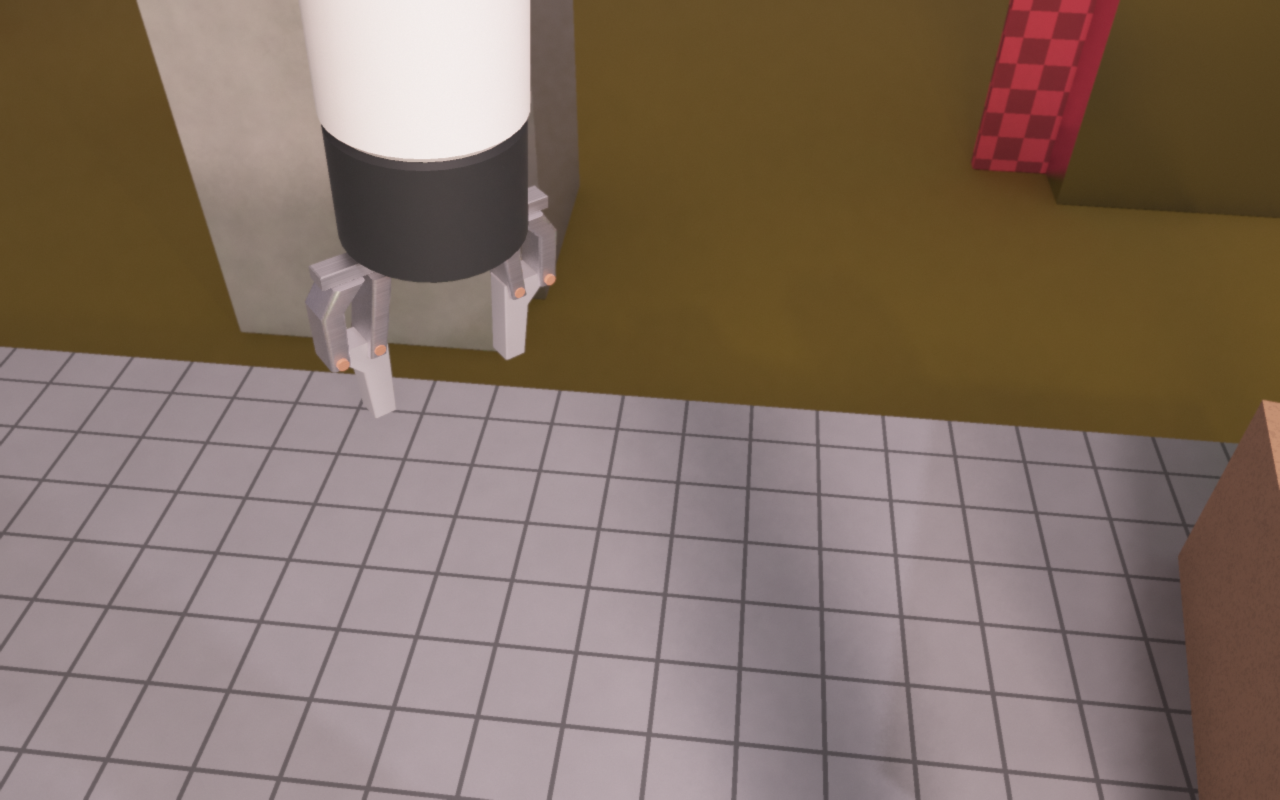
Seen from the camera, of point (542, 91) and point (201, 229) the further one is point (201, 229).
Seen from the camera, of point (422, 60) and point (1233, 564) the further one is point (1233, 564).
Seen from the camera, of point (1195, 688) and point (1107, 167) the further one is point (1107, 167).
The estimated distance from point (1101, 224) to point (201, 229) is 1.7 m.
